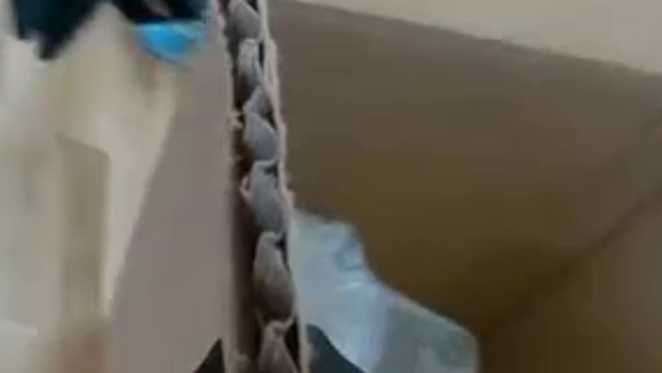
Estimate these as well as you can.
How far is point (19, 17) from where the picture was taken, in inches? Digits only.
14.7
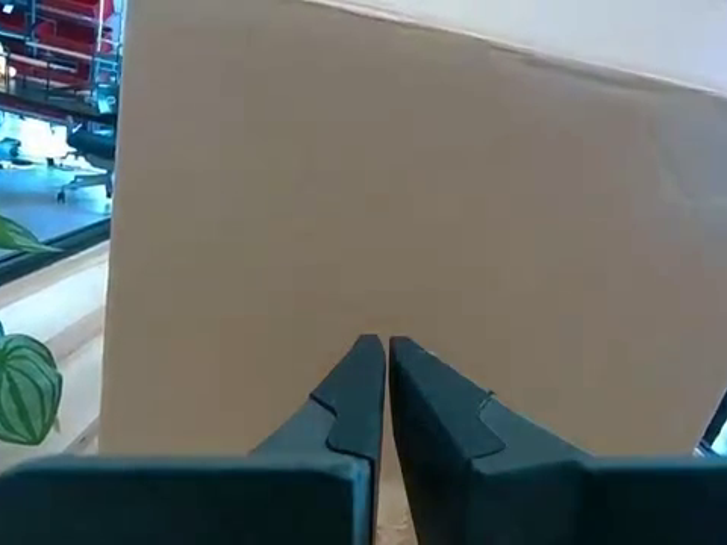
How far is point (393, 252) from where the picture was taken, in inches? Digits only.
6.4
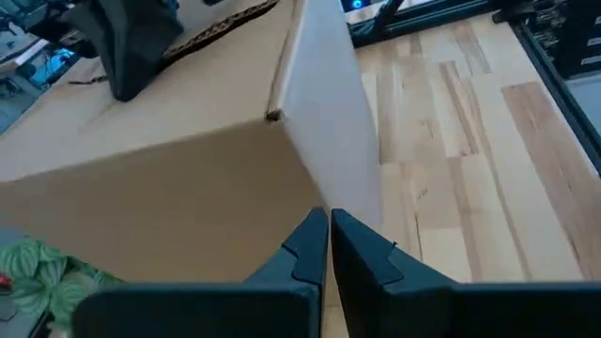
How far is point (400, 79) from where the picture was taken, in inches? Digits only.
20.9
